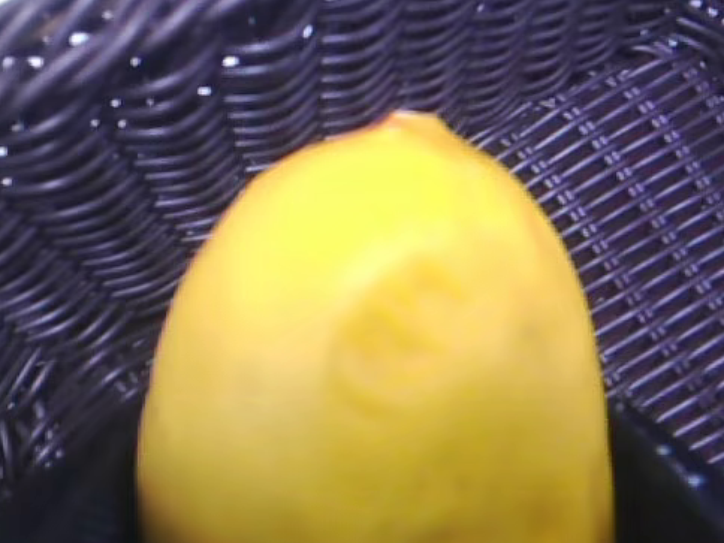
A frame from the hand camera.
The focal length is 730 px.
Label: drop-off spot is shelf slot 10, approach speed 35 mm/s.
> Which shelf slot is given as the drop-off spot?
The drop-off spot is shelf slot 10.
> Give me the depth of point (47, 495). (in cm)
8.8 centimeters
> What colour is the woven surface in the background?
The woven surface is dark purple.
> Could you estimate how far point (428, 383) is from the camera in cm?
8.8 centimeters
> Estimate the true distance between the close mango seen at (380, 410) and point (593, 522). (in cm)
3.4 centimeters
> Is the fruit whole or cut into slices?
Whole
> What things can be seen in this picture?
A yellow fruit that looks like a mango and a dark woven wicker surface are in view.
